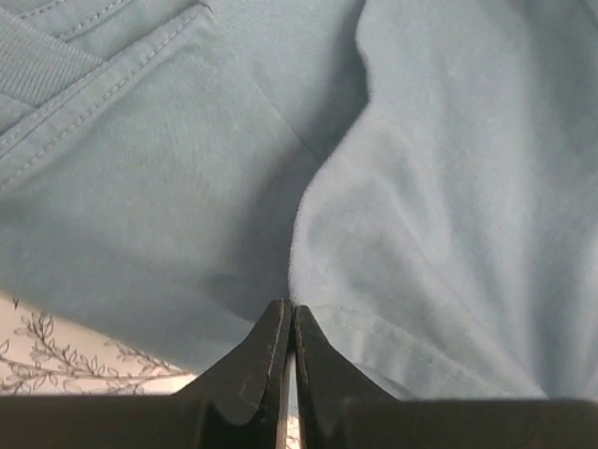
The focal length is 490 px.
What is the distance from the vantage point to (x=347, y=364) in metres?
0.093

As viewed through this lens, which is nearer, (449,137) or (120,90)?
(120,90)

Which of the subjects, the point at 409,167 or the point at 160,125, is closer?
the point at 160,125

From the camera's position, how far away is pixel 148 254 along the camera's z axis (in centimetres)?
16.2

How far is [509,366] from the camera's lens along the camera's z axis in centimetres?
19.4

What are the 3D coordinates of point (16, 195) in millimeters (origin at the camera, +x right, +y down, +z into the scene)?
(-82, -8, 139)

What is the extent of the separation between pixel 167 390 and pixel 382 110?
128mm

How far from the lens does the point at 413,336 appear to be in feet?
0.609

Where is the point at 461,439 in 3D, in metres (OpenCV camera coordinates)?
(0.011, 0.014, 0.030)

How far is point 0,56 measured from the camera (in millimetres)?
132

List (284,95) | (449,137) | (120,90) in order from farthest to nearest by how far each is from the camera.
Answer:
1. (449,137)
2. (284,95)
3. (120,90)

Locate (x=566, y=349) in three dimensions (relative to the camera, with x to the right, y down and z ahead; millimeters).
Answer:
(123, 57, 218)

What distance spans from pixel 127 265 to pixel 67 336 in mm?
31

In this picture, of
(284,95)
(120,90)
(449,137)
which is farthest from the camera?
(449,137)

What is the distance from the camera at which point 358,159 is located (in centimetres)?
17.1

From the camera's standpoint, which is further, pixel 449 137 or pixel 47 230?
pixel 449 137

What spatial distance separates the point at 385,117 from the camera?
0.574 feet

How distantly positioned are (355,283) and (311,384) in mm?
97

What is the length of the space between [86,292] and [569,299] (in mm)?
198

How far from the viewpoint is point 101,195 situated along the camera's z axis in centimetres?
15.2

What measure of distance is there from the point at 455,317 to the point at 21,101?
0.162 meters

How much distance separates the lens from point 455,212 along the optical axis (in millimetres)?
199

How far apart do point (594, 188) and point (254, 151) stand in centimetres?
14.5
